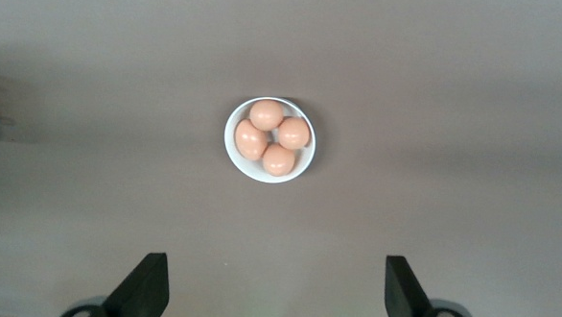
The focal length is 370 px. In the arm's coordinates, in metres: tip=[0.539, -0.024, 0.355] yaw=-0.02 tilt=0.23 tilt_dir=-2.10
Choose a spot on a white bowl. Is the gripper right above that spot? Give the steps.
White bowl: at (251, 169)
Spot straight below the gripper: (322, 91)
Offset right in the picture: about -0.095 m
Offset up in the picture: about -0.103 m
Picture right, in the arm's axes = (cos(yaw), sin(yaw)) = (cos(-0.02), sin(-0.02)) = (1.000, -0.020)
Picture up, in the arm's axes = (-sin(yaw), cos(yaw)) = (0.020, 1.000)
Move = offset right * picture right + offset up * picture up = -0.095 * (1.000, -0.020) + (-0.103) * (0.020, 1.000) = (-0.097, -0.101) m
Goal = tip + move = (0.539, -0.024) + (-0.097, -0.101) = (0.442, -0.125) m
Length of the move = sqrt((-0.097)^2 + (-0.101)^2) = 0.140 m
Lined up (within 0.02 m)? 0.140 >= 0.02, so no
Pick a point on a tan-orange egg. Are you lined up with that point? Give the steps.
Tan-orange egg: at (279, 159)
Spot straight below the gripper: (322, 91)
Offset right in the picture: about -0.053 m
Offset up in the picture: about -0.081 m
Picture right, in the arm's axes = (cos(yaw), sin(yaw)) = (cos(-0.02), sin(-0.02)) = (1.000, -0.020)
Picture up, in the arm's axes = (-sin(yaw), cos(yaw)) = (0.020, 1.000)
Move = offset right * picture right + offset up * picture up = -0.053 * (1.000, -0.020) + (-0.081) * (0.020, 1.000) = (-0.055, -0.080) m
Goal = tip + move = (0.539, -0.024) + (-0.055, -0.080) = (0.484, -0.104) m
Length of the move = sqrt((-0.055)^2 + (-0.080)^2) = 0.097 m
Lined up (within 0.02 m)? 0.097 >= 0.02, so no
